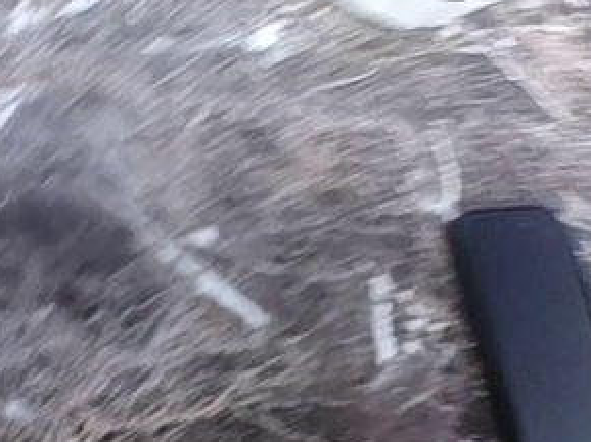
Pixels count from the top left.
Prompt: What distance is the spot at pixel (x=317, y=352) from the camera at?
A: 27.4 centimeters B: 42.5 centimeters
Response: A

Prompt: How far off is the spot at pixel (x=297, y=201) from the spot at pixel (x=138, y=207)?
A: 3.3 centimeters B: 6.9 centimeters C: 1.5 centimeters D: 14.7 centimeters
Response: B

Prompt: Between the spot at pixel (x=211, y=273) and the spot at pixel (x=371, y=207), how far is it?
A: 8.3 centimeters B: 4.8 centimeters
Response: A

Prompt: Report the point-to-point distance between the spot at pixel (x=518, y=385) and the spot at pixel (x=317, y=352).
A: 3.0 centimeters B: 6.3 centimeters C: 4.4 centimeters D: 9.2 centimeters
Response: D

